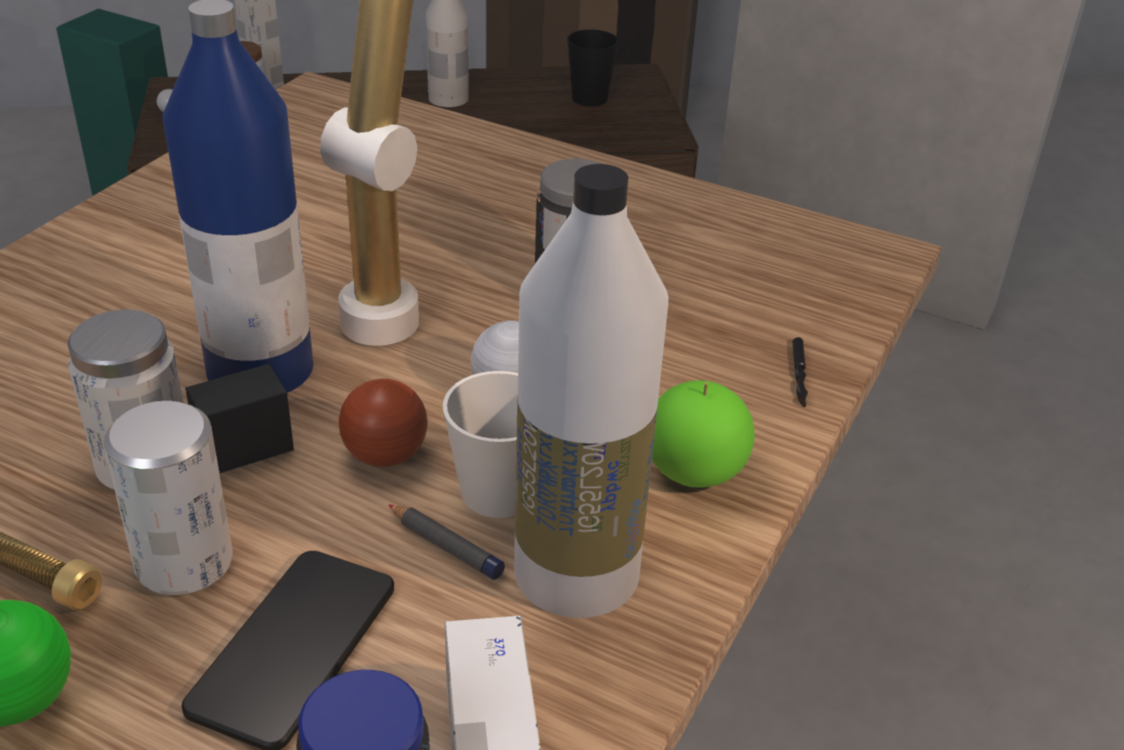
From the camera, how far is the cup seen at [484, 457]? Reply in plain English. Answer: 878 millimeters, roughly.
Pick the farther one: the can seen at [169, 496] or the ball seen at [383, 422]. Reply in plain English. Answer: I think the ball.
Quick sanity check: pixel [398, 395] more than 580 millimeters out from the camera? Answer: yep
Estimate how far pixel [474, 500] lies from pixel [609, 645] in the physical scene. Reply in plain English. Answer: Straight line: 155 millimeters.
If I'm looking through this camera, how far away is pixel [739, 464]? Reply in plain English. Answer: Roughly 929 millimeters.
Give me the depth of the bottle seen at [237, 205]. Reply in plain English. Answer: It's roughly 915 millimeters from the lens.
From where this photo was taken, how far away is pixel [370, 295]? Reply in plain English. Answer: Depth: 1067 millimeters.
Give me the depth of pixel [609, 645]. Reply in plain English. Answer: 833 millimeters from the camera.
